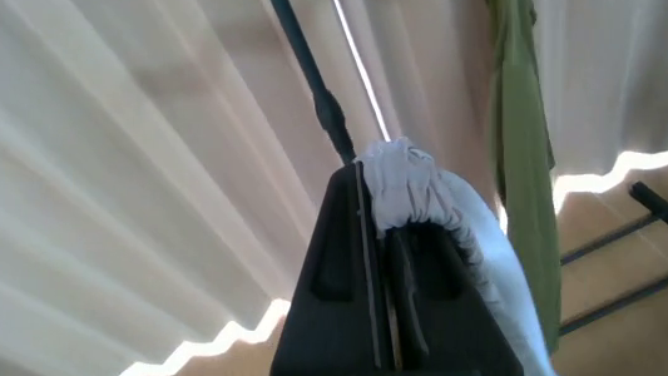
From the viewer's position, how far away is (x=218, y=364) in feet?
4.315

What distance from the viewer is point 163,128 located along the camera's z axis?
0.795 meters

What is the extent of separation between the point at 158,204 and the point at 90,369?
0.749 metres

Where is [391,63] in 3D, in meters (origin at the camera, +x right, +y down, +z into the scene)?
(0.116, -0.248, 0.809)

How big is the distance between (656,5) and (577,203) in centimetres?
52.5

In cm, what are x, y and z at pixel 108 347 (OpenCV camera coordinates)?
(-68.0, 48.3, 122.6)

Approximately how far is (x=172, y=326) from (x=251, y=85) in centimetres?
82.5

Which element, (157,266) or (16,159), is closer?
(16,159)

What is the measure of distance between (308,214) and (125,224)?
16.72 inches

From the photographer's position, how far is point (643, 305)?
981 millimetres

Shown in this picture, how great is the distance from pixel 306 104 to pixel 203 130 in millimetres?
214

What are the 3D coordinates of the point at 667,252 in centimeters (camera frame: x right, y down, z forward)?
(87.6, 17.0, 103.8)

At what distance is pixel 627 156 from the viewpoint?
1.123 metres

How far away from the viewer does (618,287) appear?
1.026 meters

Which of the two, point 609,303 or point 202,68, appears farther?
point 609,303

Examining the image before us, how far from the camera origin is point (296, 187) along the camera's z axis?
98.2 centimetres

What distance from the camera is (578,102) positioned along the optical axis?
97.7 centimetres

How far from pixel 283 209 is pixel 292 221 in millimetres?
47

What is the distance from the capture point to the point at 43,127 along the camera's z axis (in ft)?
2.396

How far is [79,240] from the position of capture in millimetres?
917

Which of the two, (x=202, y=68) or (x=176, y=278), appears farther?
(x=176, y=278)
